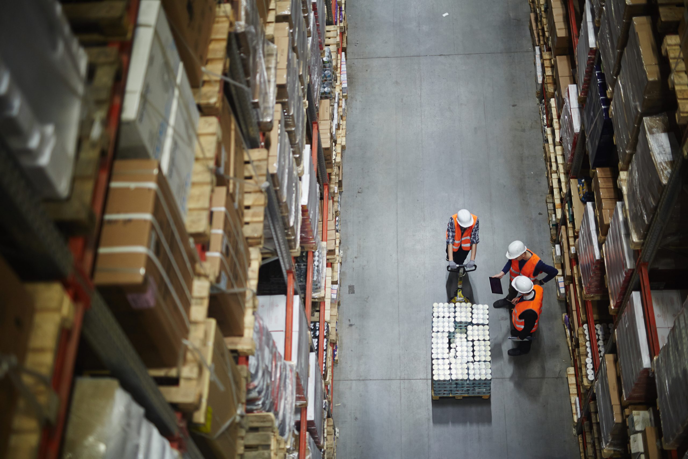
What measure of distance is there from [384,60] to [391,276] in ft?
16.5

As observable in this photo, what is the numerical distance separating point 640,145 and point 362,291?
5.26 m

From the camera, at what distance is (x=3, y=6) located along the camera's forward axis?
194 cm

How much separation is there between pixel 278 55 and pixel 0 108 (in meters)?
4.30

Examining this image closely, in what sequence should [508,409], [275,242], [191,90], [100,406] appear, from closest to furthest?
[100,406] < [191,90] < [275,242] < [508,409]

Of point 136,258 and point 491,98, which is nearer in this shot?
point 136,258

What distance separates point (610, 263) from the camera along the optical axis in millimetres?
7312

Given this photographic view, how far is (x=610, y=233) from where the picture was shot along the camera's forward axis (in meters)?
7.30

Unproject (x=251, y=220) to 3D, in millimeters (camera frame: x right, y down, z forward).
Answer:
(-705, -70, 4727)

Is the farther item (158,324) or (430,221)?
(430,221)

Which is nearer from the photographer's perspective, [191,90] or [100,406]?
[100,406]

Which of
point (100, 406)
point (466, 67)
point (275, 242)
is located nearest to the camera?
point (100, 406)

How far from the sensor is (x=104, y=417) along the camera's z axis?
2.41 m

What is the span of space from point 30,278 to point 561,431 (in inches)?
329

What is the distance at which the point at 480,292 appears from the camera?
10.0 meters

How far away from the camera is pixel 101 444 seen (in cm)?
236

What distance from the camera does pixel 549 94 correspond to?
437 inches

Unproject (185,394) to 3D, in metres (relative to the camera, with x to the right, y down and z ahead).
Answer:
(-0.82, 0.86, 3.22)

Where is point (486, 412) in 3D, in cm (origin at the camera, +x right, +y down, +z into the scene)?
(210, 269, 912)

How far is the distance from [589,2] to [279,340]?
624 centimetres

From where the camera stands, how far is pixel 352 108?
12.4 meters

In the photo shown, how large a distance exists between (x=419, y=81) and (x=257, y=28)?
7907 mm

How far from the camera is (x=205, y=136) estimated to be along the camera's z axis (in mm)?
3764
